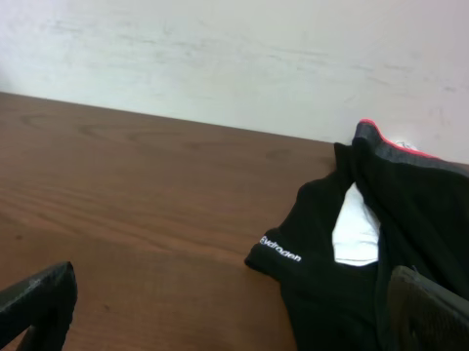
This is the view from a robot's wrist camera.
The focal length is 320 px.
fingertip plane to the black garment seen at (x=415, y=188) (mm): 306
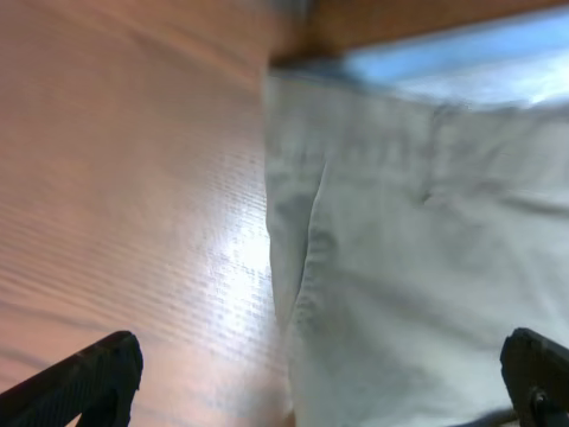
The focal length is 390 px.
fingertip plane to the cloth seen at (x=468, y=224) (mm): 134
